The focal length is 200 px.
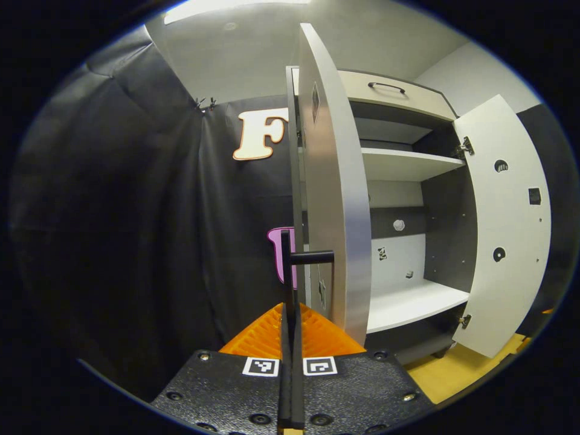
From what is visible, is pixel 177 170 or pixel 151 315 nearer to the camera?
pixel 151 315

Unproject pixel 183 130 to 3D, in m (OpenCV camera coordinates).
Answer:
(-0.411, -0.386, 0.596)

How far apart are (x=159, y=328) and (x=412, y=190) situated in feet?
3.227

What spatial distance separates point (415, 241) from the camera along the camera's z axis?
0.613m

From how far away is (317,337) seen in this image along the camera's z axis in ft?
0.283

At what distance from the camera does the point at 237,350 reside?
71 mm

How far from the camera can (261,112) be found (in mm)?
747

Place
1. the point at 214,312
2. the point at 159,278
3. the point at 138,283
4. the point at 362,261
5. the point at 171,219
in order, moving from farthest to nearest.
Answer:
the point at 214,312 > the point at 171,219 > the point at 159,278 > the point at 138,283 > the point at 362,261

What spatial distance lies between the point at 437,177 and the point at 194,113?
3.305ft

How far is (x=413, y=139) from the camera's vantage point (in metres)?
0.560

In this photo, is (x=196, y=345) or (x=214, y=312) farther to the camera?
(x=214, y=312)

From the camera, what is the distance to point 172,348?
0.371 m

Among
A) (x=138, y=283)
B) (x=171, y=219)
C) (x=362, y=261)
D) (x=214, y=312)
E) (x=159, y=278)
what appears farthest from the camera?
(x=214, y=312)

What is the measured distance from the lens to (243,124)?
2.512ft

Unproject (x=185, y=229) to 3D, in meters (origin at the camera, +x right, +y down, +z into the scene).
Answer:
(-0.378, 0.049, 0.623)

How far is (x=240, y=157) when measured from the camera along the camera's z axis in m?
0.741

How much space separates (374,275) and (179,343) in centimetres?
72.7

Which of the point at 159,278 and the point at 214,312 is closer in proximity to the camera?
the point at 159,278

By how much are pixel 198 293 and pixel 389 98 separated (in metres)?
0.958

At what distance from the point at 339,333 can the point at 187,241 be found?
2.231 ft

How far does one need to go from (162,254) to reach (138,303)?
193 millimetres

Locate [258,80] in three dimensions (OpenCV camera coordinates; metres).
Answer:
(-0.177, -0.861, 0.803)

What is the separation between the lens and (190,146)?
2.191 ft
